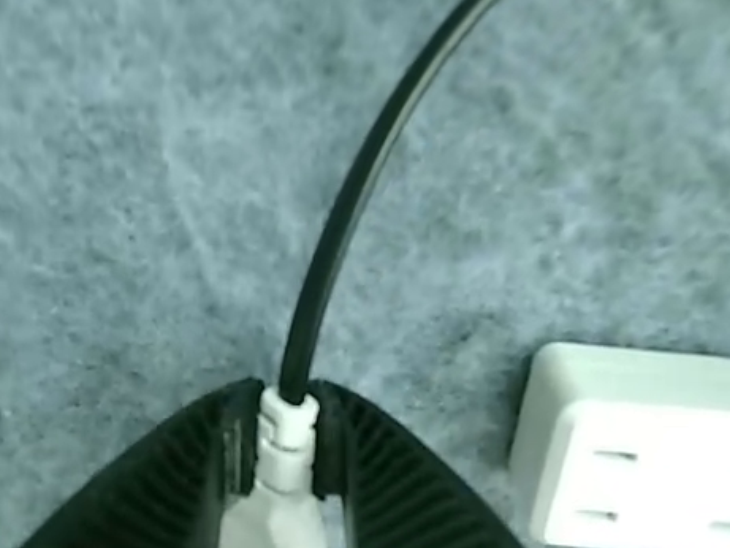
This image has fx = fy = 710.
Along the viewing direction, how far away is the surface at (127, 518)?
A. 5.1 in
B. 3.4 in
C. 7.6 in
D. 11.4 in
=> B.
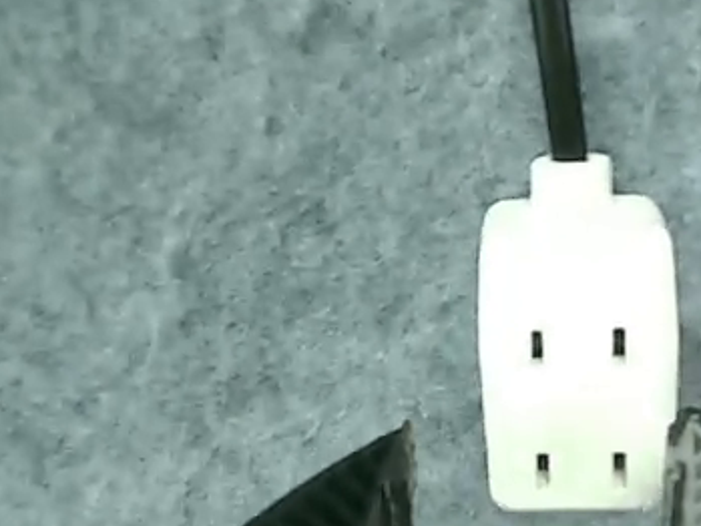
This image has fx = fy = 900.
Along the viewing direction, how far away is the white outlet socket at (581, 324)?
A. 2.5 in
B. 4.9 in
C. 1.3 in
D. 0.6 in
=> B.
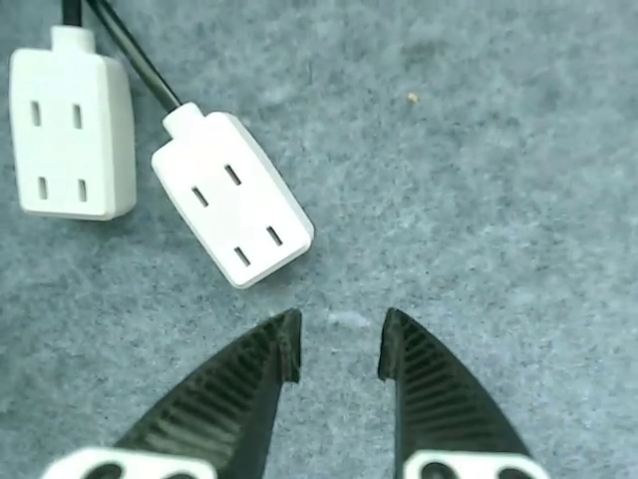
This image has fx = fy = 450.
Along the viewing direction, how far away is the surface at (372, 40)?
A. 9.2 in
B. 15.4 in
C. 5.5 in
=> C.
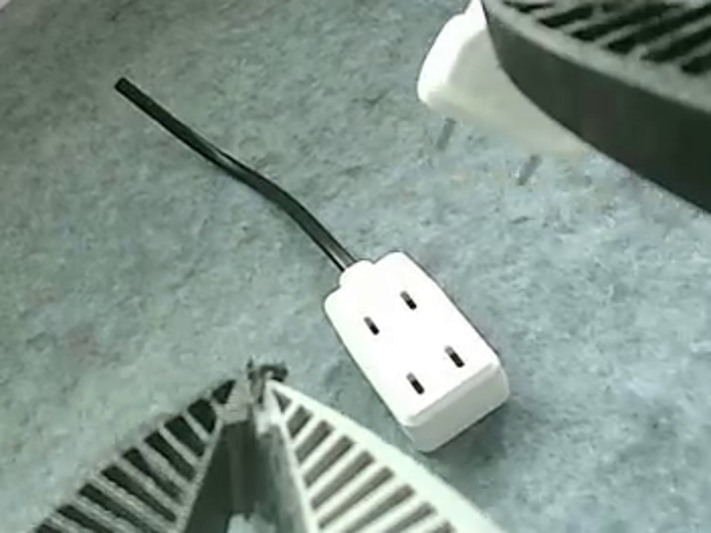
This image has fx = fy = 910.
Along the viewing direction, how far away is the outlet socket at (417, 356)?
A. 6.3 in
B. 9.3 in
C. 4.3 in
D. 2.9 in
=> B.
